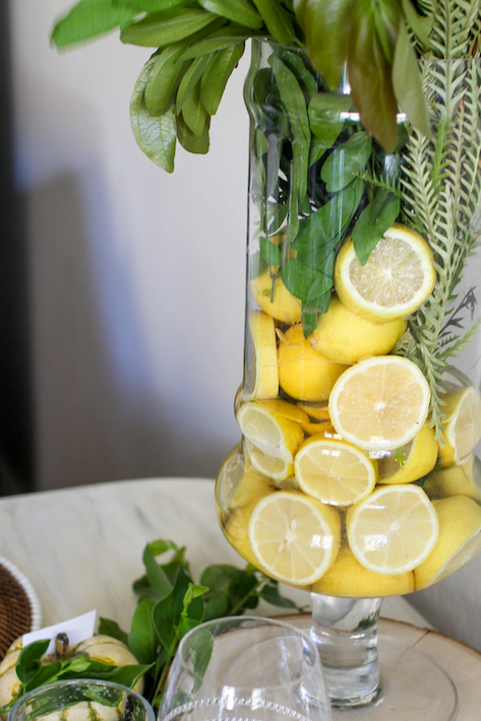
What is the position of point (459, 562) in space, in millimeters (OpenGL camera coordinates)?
(142, -131, -653)

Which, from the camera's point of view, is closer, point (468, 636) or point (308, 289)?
point (308, 289)

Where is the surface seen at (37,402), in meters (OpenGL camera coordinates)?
(-0.42, -0.09, -2.11)

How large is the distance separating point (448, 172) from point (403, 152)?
30 millimetres

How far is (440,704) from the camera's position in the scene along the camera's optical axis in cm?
71

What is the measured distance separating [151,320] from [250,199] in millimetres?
905

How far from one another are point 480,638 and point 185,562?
27 centimetres

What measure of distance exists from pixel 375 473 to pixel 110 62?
3.53 ft

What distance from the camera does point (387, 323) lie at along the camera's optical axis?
585 millimetres

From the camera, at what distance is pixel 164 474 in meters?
1.55

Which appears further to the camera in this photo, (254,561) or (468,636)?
(468,636)

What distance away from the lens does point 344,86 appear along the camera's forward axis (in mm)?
556

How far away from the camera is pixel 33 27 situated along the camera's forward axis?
1.83m

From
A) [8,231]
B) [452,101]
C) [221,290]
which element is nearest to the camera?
[452,101]

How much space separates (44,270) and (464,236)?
148cm

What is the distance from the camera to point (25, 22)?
187 cm

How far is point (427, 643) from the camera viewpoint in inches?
31.3

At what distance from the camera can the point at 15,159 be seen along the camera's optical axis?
207 centimetres

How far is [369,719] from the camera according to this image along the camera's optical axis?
0.69 metres

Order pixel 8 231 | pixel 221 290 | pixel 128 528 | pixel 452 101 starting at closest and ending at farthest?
pixel 452 101, pixel 128 528, pixel 221 290, pixel 8 231

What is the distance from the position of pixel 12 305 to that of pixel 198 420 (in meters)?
0.92

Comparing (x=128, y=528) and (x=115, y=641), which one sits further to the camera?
(x=128, y=528)

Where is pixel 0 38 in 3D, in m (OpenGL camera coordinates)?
(-0.47, 0.63, -2.03)
